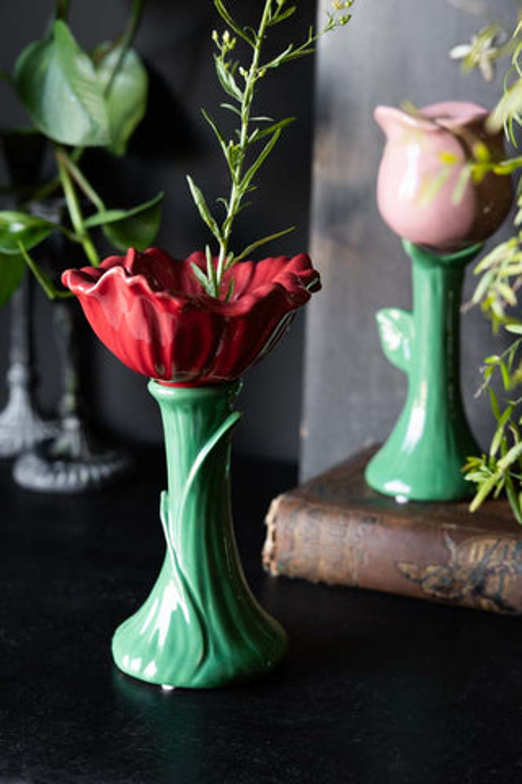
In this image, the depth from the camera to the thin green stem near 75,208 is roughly 109.2 cm.
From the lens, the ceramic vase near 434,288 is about 94.0 cm away.
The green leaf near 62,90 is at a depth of 105.4 cm.
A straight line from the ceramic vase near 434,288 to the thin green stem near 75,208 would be 27.5 cm long.
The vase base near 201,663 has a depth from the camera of 79.5 cm.
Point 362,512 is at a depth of 91.3 cm.
